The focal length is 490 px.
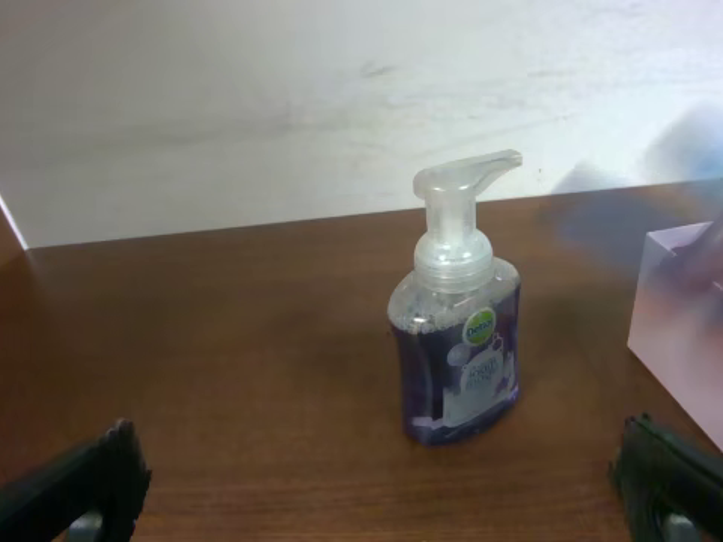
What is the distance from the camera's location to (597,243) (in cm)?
48.5

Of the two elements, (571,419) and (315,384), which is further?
(315,384)

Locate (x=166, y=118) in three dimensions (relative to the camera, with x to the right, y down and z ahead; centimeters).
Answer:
(-23.5, -18.5, 60.1)

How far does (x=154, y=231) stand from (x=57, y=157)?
5.71 inches

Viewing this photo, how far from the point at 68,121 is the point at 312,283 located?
38.4cm

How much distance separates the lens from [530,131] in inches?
22.40

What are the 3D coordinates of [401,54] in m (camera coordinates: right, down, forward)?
(0.045, -0.240, 0.540)

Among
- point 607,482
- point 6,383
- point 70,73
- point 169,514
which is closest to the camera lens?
point 607,482

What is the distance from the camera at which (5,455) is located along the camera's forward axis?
1.163 ft

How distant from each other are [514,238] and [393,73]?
230 mm

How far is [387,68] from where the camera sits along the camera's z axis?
549mm

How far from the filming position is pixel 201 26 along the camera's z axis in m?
0.55

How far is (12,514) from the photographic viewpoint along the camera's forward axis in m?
0.06

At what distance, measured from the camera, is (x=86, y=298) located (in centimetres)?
55.0

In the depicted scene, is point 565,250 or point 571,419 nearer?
point 571,419

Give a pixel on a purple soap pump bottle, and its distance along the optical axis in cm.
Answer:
[458, 339], 26.0 cm

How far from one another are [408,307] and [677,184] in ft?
1.63

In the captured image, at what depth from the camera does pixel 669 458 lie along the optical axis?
2.97 inches
